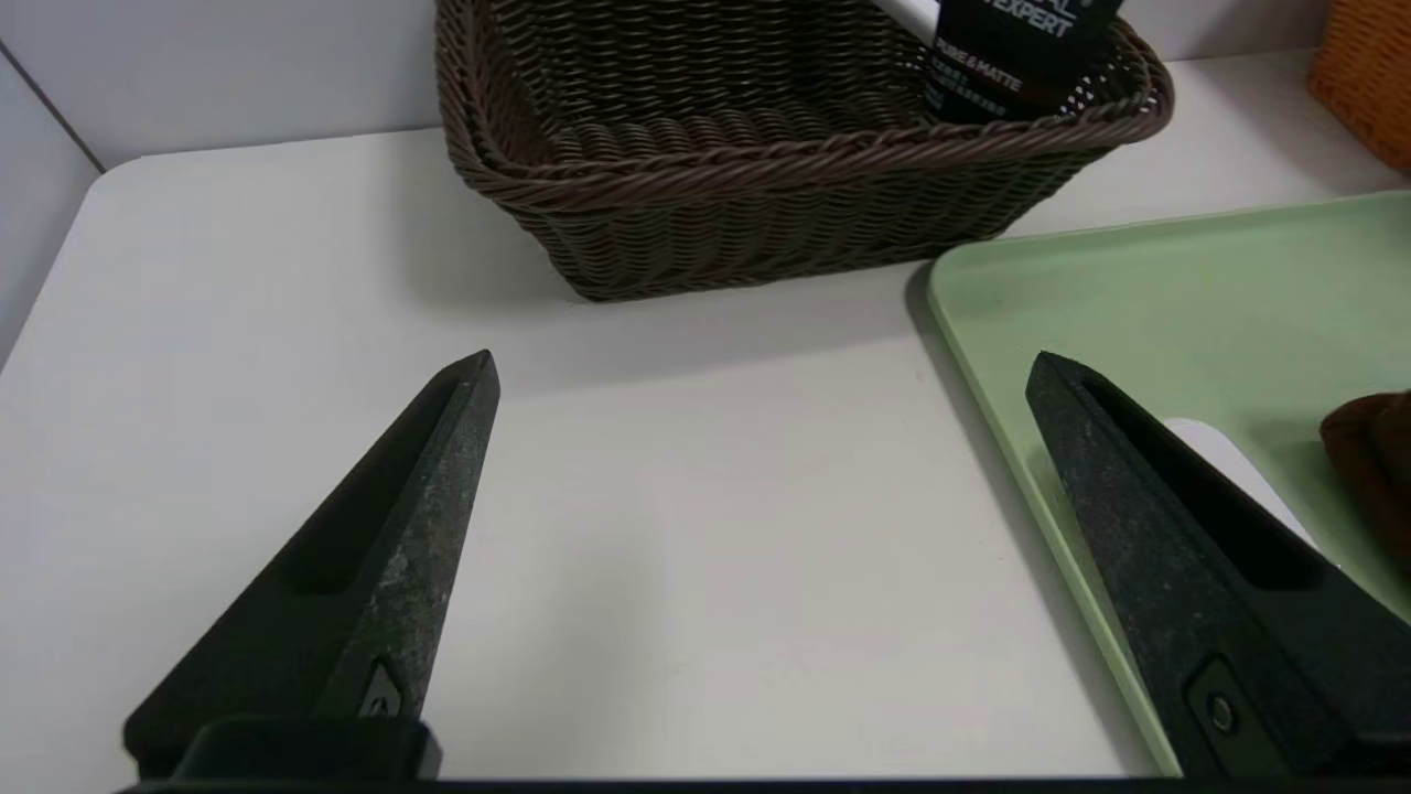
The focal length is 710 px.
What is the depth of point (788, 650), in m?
0.251
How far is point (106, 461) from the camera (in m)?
0.292
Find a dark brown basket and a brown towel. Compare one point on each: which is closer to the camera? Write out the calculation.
Dark brown basket: pixel (620, 100), depth ≈ 41.1 cm
Brown towel: pixel (1369, 426), depth ≈ 27.3 cm
Comparison: 27.3 < 41.1
Answer: brown towel
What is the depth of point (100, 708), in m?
0.238
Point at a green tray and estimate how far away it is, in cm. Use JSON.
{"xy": [1237, 312], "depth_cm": 34.4}
